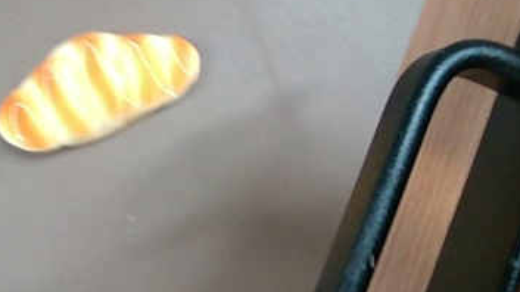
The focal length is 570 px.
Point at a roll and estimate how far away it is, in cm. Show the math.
Pixel: (96, 89)
Endpoints: (71, 38), (117, 130)
Size in the image = sqrt((117 - 71)^2 + (130 - 38)^2) = 103 px
True size: about 6.6 cm
Depth = focal length * true size / size in the image = 570 * 6.6 / 103 = 36.5 cm
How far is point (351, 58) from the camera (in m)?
0.40
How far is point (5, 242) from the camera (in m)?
0.38
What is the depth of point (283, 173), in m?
0.39
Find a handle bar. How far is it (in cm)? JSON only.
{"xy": [367, 230], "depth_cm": 12.4}
